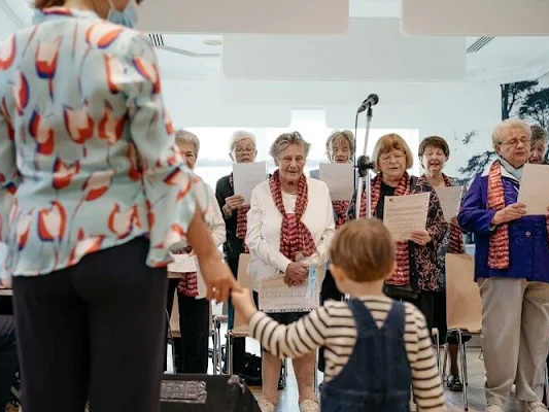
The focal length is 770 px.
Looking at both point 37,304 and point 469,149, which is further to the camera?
point 469,149

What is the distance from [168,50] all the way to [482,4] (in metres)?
4.92

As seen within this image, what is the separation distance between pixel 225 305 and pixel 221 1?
210cm

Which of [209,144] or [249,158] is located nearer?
[249,158]

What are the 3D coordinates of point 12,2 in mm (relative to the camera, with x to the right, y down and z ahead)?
(-2496, -1941, 7273)

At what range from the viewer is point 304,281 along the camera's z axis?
3.87 metres

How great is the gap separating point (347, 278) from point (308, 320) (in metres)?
0.16

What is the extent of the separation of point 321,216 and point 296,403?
49.8 inches

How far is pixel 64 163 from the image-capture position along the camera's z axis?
1372 mm

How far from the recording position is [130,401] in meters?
1.40

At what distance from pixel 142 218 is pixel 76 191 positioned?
0.13m

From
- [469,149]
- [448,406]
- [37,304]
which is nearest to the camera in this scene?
[37,304]

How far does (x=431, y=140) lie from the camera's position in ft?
17.3

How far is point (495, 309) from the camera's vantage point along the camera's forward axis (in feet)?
13.2

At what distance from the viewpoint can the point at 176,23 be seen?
5235 millimetres

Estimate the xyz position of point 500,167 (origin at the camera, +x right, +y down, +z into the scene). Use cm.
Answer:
(120, -21, 410)

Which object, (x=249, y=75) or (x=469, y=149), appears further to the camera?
(x=469, y=149)

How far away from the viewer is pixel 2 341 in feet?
11.3

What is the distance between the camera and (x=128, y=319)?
1.37 m

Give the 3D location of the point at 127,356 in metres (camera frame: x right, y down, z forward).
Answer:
(-0.27, 0.27, 1.38)

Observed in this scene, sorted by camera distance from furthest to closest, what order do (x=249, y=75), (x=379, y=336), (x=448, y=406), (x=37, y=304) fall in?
1. (x=249, y=75)
2. (x=448, y=406)
3. (x=379, y=336)
4. (x=37, y=304)

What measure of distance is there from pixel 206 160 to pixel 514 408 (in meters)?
6.48

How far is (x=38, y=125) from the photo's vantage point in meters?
1.38
